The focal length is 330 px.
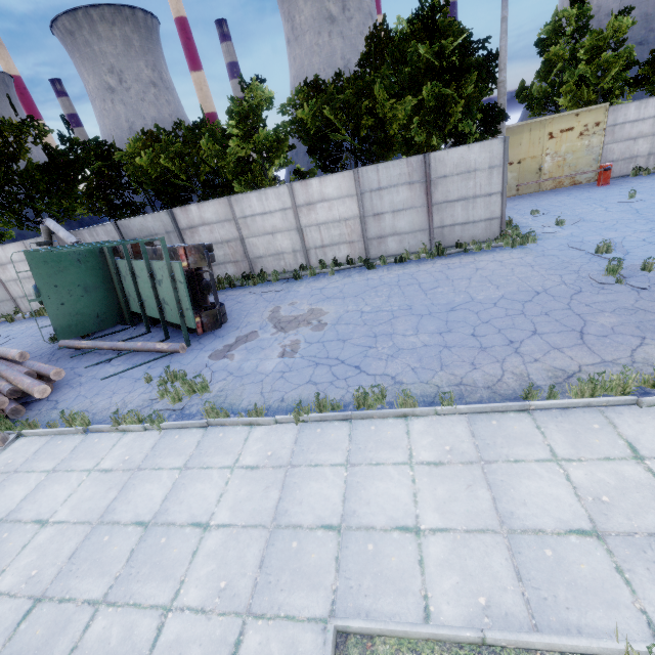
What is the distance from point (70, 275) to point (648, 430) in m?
16.2

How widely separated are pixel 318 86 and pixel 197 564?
18131 mm

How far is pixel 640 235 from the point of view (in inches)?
432

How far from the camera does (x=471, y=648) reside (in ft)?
10.3

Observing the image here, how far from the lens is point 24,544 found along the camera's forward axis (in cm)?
514

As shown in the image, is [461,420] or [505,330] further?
[505,330]

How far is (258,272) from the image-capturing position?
47.7 feet

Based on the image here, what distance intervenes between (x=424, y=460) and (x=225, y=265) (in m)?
13.4

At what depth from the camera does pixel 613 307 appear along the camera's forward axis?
25.0 ft

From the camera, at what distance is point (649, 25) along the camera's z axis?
198 ft

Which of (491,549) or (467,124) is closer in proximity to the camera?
(491,549)

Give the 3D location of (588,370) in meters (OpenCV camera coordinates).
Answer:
(4.79, 0.80, 6.00)

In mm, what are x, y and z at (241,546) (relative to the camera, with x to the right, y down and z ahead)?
(-1173, 2963, 4441)

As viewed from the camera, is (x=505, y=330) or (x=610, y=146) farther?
(x=610, y=146)

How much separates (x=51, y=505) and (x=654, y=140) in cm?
2915

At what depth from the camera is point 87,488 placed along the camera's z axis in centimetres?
592

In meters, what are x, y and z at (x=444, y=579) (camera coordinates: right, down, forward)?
(1.30, 2.81, 3.65)

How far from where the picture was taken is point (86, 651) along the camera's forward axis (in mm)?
3729

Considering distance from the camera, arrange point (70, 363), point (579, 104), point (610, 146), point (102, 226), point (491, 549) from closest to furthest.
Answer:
point (491, 549) → point (70, 363) → point (102, 226) → point (610, 146) → point (579, 104)

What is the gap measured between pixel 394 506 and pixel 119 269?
12576mm

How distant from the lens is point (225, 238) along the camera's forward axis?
15.1m

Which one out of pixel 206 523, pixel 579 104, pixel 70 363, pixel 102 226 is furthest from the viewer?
pixel 579 104

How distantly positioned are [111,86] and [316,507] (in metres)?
110
